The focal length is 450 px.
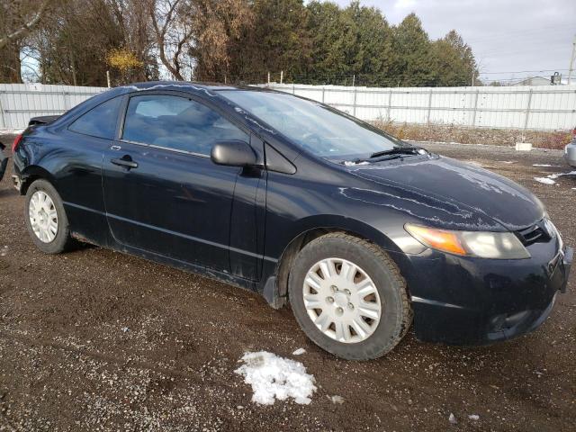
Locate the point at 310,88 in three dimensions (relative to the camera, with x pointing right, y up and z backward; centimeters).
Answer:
(137, 763, -2683)

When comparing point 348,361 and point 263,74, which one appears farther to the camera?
point 263,74

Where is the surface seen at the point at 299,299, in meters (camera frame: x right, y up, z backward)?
(0.07, -0.48, -2.59)

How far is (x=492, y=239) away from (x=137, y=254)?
240cm

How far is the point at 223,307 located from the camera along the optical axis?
3123mm

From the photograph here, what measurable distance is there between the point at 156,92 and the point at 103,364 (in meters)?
1.92

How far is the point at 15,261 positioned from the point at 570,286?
4636 millimetres

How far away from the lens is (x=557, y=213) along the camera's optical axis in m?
5.88

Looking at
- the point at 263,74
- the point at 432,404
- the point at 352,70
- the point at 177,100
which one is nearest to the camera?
the point at 432,404

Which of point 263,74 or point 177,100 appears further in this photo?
point 263,74

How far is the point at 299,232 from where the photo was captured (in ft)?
8.27

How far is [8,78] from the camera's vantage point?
26.6 metres

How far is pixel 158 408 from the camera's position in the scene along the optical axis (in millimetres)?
2074

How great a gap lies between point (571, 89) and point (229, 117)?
22.0 metres

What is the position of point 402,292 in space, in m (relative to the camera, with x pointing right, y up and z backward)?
(0.58, -0.39, -2.27)

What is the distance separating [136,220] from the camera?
3.20 m

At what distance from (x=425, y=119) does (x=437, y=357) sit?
76.1 ft

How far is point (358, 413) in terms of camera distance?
6.81 ft

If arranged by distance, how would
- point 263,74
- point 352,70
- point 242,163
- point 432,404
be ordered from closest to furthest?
point 432,404
point 242,163
point 263,74
point 352,70

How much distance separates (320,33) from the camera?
44688mm

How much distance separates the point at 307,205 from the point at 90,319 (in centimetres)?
161

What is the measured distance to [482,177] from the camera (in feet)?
9.34
